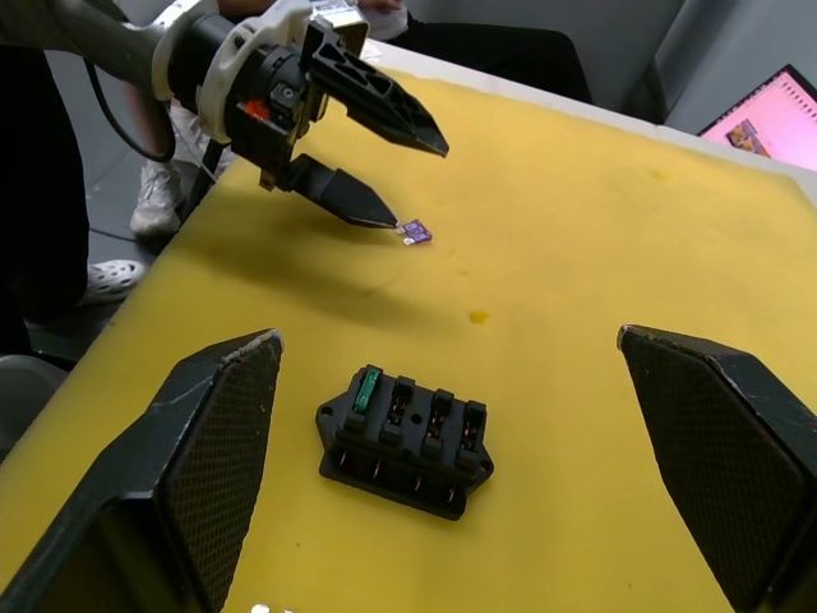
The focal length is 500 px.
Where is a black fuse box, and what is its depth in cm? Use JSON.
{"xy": [401, 441], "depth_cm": 20.4}
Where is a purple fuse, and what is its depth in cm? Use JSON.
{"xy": [415, 233], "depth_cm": 33.7}
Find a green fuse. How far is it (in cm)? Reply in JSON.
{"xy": [367, 388], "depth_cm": 20.7}
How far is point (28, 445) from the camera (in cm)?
19.8
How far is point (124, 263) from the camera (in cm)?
112.0
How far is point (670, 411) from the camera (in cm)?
8.6
